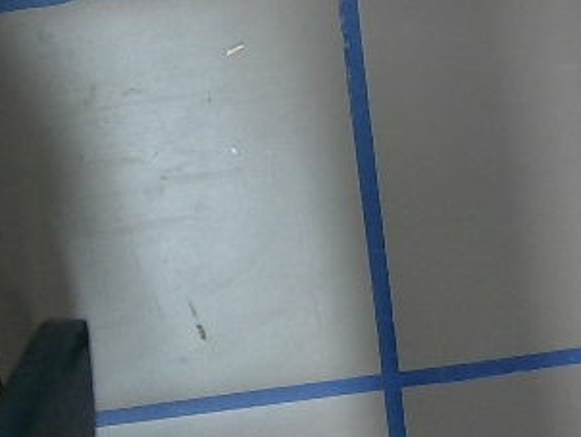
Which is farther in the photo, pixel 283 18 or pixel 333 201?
pixel 333 201

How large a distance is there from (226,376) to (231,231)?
84mm

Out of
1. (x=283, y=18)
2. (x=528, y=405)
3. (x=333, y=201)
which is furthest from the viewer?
(x=528, y=405)

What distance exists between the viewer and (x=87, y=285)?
49.3cm

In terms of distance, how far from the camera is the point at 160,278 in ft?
1.62

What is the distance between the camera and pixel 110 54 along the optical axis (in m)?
0.45

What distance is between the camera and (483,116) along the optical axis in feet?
1.53

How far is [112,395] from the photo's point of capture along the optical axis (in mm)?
514

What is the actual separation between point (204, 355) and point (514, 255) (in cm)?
17.8

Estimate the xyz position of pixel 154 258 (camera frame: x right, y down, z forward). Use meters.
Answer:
(-0.073, 0.021, 0.489)

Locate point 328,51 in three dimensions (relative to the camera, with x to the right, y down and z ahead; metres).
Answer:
(0.019, -0.086, 0.455)

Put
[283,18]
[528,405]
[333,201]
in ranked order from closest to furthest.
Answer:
[283,18], [333,201], [528,405]

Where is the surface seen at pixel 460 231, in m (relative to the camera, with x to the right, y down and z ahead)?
(0.092, 0.007, 0.488)

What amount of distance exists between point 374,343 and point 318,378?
3.7 centimetres

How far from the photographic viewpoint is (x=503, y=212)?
48.4 cm

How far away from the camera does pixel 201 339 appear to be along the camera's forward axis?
0.51 metres

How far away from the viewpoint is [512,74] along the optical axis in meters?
0.46

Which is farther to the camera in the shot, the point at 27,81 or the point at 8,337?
the point at 8,337

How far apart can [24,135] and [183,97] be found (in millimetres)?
86

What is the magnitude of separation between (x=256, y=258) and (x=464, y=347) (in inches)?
4.97

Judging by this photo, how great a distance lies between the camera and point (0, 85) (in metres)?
0.46

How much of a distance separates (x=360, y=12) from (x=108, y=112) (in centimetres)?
14.0

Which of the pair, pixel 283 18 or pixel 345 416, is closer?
pixel 283 18
